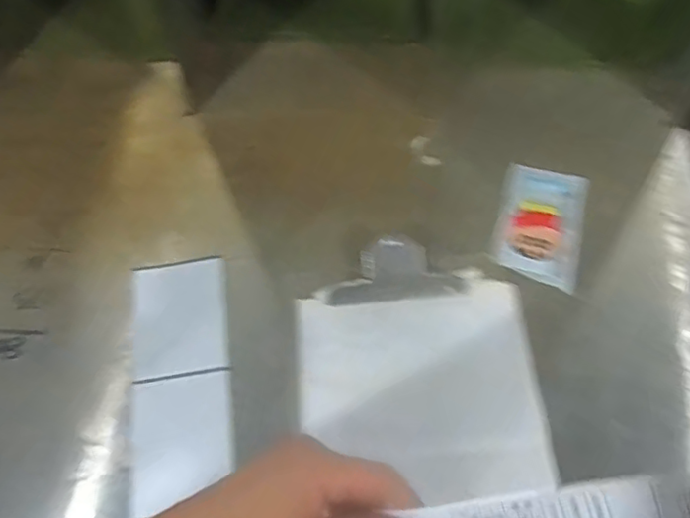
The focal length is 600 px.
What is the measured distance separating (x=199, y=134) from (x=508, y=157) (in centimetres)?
37.3

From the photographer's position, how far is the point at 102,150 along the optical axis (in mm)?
738

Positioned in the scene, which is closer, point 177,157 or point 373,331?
point 373,331

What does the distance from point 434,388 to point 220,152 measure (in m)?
0.374

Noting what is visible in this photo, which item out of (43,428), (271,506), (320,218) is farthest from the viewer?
(320,218)

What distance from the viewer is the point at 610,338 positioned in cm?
60.3

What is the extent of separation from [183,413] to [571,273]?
1.379ft

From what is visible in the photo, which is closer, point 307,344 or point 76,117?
point 307,344

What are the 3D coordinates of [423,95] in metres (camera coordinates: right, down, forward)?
(0.097, -0.202, 0.745)

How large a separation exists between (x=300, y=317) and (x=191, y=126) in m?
0.298

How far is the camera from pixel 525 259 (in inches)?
25.15

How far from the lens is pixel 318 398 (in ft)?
1.903

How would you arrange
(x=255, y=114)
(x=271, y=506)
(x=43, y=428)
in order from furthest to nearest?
(x=255, y=114), (x=43, y=428), (x=271, y=506)

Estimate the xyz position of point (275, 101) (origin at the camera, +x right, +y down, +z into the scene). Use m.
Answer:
(-0.088, -0.199, 0.763)

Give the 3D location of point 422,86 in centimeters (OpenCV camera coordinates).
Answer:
(9.7, -21.5, 75.3)

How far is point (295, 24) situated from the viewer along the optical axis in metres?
0.824

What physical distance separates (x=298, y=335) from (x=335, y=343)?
3.9cm

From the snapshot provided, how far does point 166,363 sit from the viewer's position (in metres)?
0.595

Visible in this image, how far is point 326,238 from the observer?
2.159 ft

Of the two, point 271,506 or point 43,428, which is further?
point 43,428

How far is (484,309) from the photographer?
602 millimetres

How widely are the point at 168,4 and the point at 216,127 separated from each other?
168 mm

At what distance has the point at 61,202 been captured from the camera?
0.698 metres
